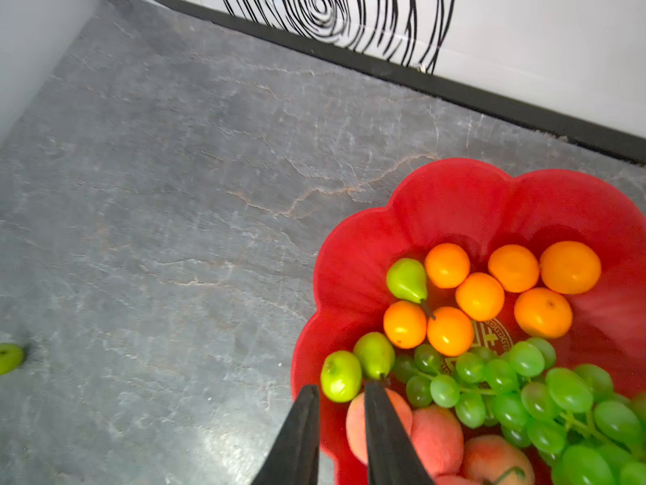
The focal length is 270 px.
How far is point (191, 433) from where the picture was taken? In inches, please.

10.1

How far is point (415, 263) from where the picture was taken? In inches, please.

8.0

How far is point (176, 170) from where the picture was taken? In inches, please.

13.0

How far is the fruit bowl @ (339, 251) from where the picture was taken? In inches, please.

8.2

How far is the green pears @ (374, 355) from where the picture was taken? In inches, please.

7.5

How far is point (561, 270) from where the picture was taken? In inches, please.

6.6

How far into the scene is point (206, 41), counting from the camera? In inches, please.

14.5

